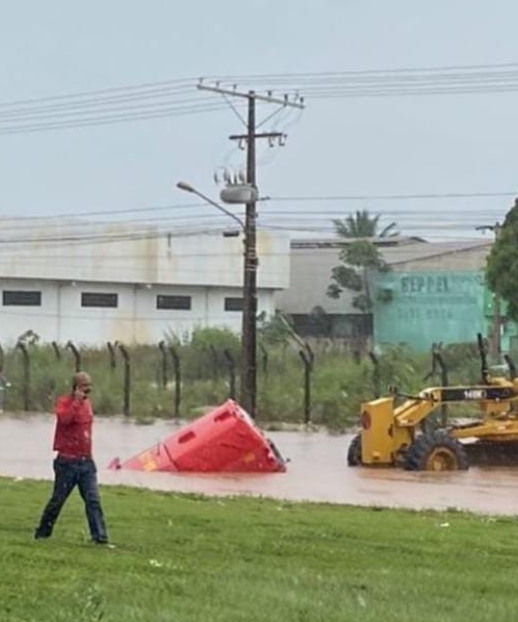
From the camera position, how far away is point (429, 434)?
2942 centimetres

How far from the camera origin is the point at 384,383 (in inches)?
1873

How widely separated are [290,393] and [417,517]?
30.0m

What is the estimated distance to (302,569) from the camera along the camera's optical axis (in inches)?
541

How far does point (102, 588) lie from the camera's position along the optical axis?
12017 mm

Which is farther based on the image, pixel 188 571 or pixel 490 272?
pixel 490 272

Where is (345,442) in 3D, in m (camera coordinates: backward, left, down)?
(-39.78, -2.14, 3.28)

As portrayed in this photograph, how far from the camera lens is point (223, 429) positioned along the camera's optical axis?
96.2 feet

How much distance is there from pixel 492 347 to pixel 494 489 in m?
40.3

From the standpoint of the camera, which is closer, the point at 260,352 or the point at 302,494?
the point at 302,494

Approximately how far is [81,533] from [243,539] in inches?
64.8

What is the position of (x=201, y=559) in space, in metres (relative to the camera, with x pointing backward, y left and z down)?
(-14.24, 0.51, 2.21)

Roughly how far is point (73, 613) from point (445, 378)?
3075 centimetres

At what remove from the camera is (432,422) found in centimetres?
3194

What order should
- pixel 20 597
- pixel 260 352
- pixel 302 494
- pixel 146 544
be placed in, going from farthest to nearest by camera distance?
pixel 260 352, pixel 302 494, pixel 146 544, pixel 20 597

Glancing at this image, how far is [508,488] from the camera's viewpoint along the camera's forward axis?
89.8 ft

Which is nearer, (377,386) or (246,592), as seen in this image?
(246,592)

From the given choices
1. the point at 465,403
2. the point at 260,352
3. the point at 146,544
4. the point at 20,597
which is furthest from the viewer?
the point at 260,352

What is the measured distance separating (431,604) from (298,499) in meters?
12.7

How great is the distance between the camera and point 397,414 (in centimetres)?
3055

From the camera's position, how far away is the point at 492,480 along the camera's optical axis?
28.6 meters

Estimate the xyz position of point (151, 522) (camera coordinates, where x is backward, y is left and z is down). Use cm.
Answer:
(-1753, 118, 232)

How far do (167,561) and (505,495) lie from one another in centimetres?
1301
